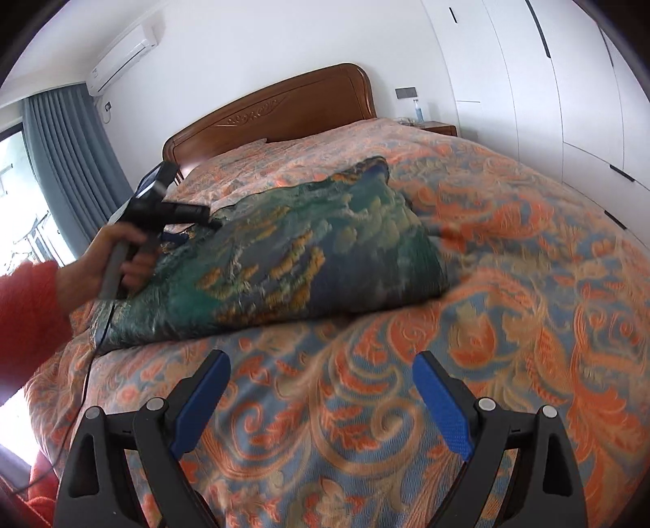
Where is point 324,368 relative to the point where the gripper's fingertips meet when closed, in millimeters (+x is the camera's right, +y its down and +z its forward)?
(2, 21, 30)

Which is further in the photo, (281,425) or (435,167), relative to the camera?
(435,167)

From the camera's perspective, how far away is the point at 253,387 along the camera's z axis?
0.538ft

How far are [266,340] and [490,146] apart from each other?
1.955m

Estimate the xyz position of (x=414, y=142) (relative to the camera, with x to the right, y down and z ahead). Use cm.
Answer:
(26.5, -39.1, 58.5)

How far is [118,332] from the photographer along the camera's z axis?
0.258 m

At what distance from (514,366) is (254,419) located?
0.172 m

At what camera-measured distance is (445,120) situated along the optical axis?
5.237 ft

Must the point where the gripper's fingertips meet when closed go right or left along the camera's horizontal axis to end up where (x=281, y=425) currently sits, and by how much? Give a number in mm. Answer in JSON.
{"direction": "left", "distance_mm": 24}

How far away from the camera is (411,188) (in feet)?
1.216

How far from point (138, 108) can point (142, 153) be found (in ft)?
1.575

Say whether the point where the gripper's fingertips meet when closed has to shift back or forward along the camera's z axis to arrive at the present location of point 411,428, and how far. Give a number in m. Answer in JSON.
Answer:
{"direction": "back", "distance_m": 0.021}

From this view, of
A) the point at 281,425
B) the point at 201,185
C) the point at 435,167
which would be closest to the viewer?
the point at 281,425

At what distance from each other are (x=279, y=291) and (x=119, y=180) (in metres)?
2.720

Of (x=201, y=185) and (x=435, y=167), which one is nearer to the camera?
(x=435, y=167)

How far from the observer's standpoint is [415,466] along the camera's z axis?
0.300 ft

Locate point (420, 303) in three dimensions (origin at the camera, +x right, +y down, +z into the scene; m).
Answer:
(0.081, 0.017, 0.190)

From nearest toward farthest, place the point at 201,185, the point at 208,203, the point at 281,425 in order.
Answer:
1. the point at 281,425
2. the point at 208,203
3. the point at 201,185

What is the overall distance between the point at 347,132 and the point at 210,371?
151.7cm

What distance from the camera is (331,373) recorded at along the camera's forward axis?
0.155 meters

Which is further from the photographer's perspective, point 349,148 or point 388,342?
point 349,148

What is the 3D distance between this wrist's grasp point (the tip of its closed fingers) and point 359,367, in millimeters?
37

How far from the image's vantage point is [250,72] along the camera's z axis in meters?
1.394

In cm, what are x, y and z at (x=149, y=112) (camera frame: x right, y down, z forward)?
(-155.7, -154.8, 148.4)

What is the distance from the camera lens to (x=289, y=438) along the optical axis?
0.417 feet

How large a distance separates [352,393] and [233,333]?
129 millimetres

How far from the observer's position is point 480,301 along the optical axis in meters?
0.170
